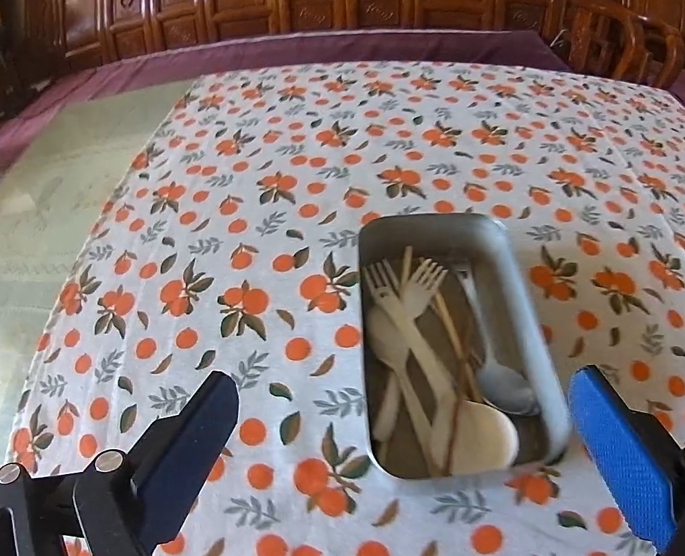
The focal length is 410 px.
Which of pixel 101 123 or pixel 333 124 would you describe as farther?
pixel 101 123

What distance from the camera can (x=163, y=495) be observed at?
0.249 feet

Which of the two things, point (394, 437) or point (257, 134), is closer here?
point (394, 437)

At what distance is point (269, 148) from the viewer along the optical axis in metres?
0.515

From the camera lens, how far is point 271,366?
318mm

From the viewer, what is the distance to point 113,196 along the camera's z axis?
19.09 inches

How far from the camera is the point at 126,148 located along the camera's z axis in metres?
0.563

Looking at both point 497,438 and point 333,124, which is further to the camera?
point 333,124

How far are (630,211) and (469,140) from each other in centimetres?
22.6

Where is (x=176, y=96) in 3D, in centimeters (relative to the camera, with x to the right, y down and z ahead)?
(-31.8, -32.5, 66.9)

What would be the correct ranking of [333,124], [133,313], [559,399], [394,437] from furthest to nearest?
[333,124], [133,313], [394,437], [559,399]

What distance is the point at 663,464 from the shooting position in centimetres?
6.0

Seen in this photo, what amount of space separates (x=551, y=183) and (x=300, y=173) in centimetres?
29.7

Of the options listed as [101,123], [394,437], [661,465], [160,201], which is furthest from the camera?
[101,123]

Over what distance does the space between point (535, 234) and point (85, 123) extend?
803 millimetres

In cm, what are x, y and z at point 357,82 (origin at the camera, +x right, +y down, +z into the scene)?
(1.7, -31.9, 62.6)

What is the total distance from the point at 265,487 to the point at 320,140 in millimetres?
415

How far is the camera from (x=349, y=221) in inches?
16.27

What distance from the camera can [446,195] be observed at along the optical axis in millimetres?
430

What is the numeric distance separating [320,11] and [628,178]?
1.127m

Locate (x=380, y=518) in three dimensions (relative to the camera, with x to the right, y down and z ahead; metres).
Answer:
(0.020, 0.158, 0.238)

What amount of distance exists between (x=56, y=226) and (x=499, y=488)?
581 millimetres

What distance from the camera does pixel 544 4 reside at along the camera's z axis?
3.370ft
